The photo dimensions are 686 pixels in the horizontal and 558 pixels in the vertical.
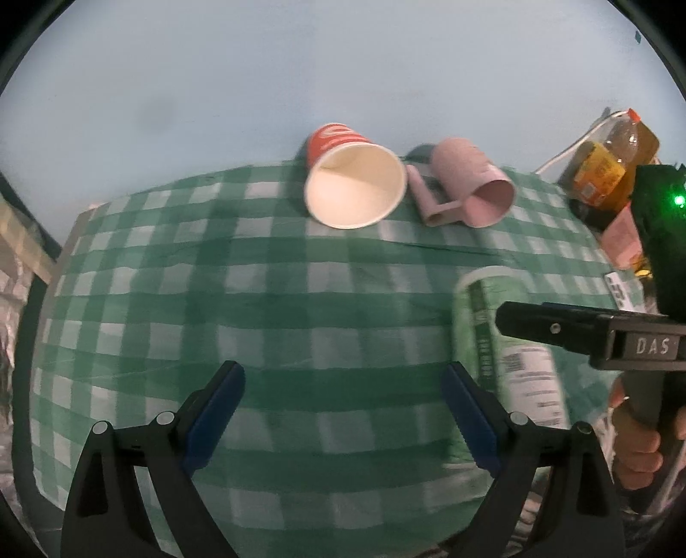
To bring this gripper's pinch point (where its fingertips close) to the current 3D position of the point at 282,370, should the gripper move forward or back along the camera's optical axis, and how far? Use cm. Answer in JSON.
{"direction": "forward", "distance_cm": 4.6}

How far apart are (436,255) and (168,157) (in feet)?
1.095

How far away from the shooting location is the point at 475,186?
0.727ft

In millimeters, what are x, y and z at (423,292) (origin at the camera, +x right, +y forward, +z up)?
(71, 221, -2)

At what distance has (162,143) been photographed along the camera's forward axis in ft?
0.742

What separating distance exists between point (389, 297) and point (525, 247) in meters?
0.207

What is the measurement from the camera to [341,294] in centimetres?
21.2

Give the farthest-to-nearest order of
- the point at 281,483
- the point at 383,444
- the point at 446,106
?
1. the point at 446,106
2. the point at 383,444
3. the point at 281,483

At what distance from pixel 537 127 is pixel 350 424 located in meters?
0.488

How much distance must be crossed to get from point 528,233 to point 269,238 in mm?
323

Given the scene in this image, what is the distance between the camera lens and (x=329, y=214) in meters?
0.242

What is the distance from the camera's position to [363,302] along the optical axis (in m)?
0.210

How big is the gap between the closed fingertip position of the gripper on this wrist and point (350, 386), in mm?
57

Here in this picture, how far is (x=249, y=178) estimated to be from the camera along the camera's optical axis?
10.99 inches

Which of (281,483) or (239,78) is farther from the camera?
(239,78)

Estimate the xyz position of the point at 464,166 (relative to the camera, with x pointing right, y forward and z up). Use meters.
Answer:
(0.130, 0.236, 0.130)

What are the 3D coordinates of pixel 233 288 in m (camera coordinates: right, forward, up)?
(-0.089, 0.205, 0.000)

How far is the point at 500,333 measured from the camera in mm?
124

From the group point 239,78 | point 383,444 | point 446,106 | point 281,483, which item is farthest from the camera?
point 446,106

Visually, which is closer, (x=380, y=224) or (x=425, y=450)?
(x=425, y=450)

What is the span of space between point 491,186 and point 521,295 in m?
0.172

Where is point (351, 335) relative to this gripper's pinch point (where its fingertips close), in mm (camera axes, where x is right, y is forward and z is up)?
(8, 65, 0)

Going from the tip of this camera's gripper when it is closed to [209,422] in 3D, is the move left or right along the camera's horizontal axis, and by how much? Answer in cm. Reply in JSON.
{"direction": "left", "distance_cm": 4.4}

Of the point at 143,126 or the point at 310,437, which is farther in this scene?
the point at 143,126

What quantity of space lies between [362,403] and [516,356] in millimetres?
106

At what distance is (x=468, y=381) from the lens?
9.1 centimetres

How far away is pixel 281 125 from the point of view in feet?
0.845
